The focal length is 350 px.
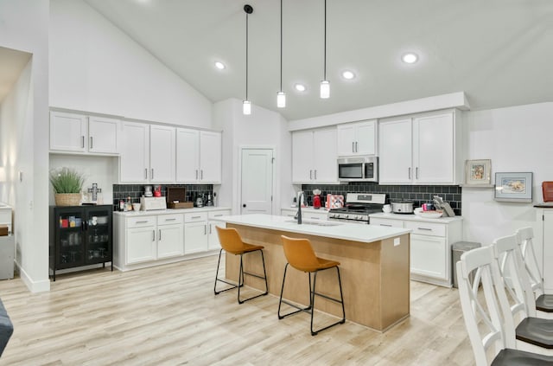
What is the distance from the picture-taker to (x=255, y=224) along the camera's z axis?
3973 millimetres

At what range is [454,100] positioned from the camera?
470 cm

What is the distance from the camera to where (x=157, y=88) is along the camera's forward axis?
6250mm

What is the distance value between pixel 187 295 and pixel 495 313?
11.0 ft

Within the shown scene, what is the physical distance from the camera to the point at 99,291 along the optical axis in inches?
172

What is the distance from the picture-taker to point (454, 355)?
2758mm

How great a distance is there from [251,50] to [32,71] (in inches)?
112

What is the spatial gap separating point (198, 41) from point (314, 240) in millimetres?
3620

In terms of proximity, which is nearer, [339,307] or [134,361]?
[134,361]

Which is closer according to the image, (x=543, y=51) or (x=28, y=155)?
(x=543, y=51)

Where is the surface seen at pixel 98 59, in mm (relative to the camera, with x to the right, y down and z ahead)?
(-2856, -1978, 5543)

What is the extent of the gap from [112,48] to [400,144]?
4.89m

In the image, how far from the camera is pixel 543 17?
3.38m

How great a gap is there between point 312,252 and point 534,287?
165 cm

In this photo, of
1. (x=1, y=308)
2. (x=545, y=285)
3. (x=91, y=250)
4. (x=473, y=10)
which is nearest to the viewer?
(x=1, y=308)

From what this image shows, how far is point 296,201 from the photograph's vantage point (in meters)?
6.93

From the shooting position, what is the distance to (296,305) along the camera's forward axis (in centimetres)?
385

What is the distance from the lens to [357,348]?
288cm

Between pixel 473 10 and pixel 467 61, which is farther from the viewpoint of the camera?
pixel 467 61

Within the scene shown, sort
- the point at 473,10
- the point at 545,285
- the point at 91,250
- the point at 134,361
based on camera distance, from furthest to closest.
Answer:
1. the point at 91,250
2. the point at 545,285
3. the point at 473,10
4. the point at 134,361

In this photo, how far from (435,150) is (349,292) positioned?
2.67 m

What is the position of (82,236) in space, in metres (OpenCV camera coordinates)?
(-2.84, 0.79, 5.08)

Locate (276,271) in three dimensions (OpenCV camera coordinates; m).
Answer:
(-0.01, 1.06, 4.15)
